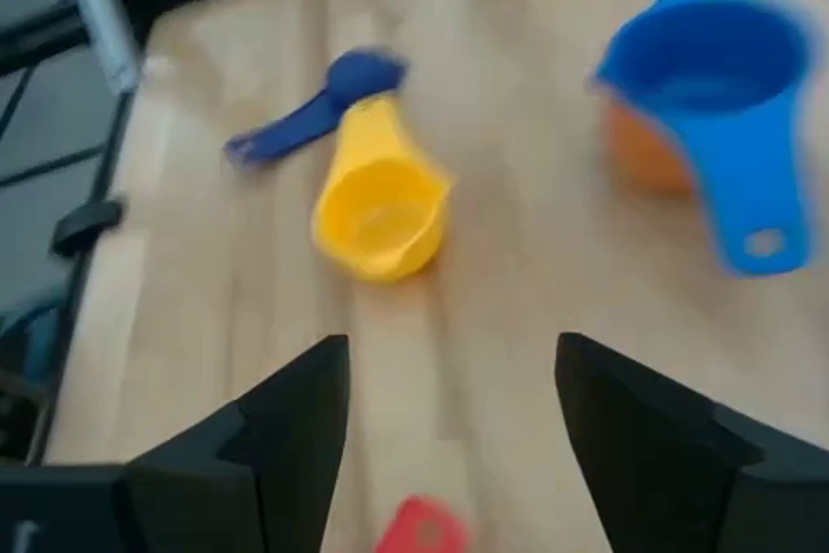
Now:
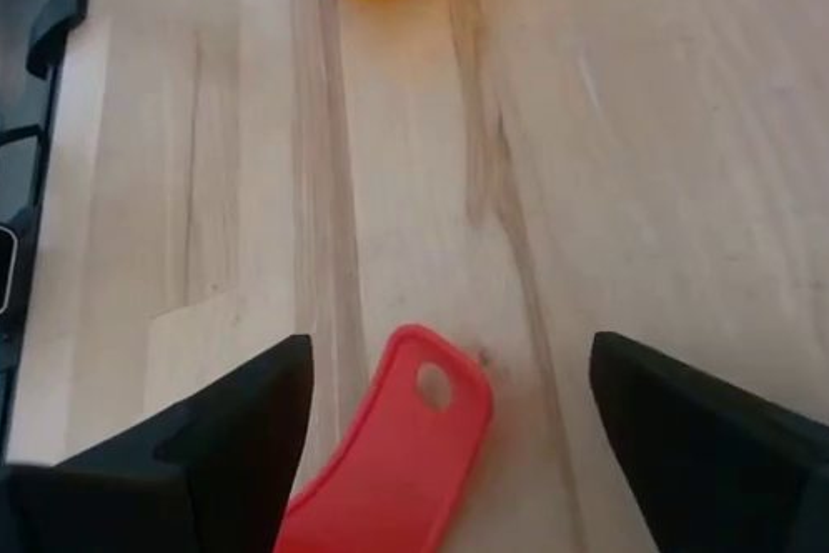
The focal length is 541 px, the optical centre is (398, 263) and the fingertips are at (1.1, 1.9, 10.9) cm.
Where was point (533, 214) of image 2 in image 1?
[479, 439]
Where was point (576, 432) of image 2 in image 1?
out of view
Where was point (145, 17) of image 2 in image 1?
[184, 248]
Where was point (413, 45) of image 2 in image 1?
[403, 322]
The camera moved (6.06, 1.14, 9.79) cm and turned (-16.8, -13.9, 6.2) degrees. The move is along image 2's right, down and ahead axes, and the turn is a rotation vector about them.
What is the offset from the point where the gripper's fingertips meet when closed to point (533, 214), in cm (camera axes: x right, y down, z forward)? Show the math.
In image 1: (479, 439)
Lens distortion: small
Without the rotation = (479, 439) rotated by (16.8, 13.9, -6.2) degrees = (625, 263)
Disparity in x = 625 − 533 = 92 px
Pixels from centre = 625 − 398 = 227 px
Depth = (focal length × move right − pixels from centre × move ahead) / disparity = (541 × 6.06 − 227 × 9.79) / 92 = (3278.46 − 2222.33) / 92 = 1056.13 / 92 = 11.5 cm
Right of the camera = (x − centre x) × depth / focal length = (533 − 398) × 11.5 / 541 = 2.9 cm
Down from the camera = (y − centre y) × depth / focal length = (214 − 263) × 11.5 / 541 = -1.0 cm
From the fingertips = (right, down, depth) − fingertips = (2.9, -1.0, 11.5) − (1.1, 1.9, 10.9) = (1.8, -2.9, 0.6) cm
Between the fingers? no
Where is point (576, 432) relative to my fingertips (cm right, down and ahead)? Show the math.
In image 1: out of view, so can't triangulate
Depth by eye ≈ 10.5 cm
Right of the camera = (x − centre x) × depth / focal length = (576 − 398) × 10.5 / 541 = 3.5 cm
Down from the camera = (y − centre y) × depth / focal length = (432 − 263) × 10.5 / 541 = 3.3 cm
From the fingertips = (right, down, depth) − fingertips = (3.5, 3.3, 10.5) − (1.1, 1.9, 10.9) = (2.4, 1.4, -0.4) cm
Between the fingers? maybe
